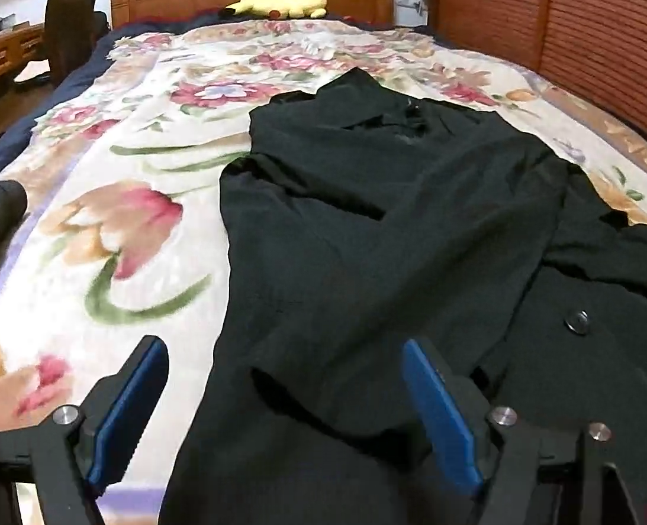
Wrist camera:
Prompt: Length of the straight line joining pixel [99, 21] and pixel [109, 430], in inches?
Response: 74.2

Prompt: Depth comparison between pixel [99, 21] and pixel [261, 363]: which is farther?
Response: pixel [99, 21]

Prompt: please estimate depth for pixel [109, 430]
[inches]
Response: 2.5

Prompt: Could you check if pixel [200, 375] is closer to the camera than 3 inches?
Response: No.

Prompt: What distance is there between pixel [109, 498] and pixel [349, 233], in inches?
Response: 9.9

Prompt: Of pixel [17, 0] and pixel [349, 233], which lies nearer to the camera?
Response: pixel [349, 233]

Prompt: Give me the depth of pixel [109, 498]. [inches]
Response: 4.8

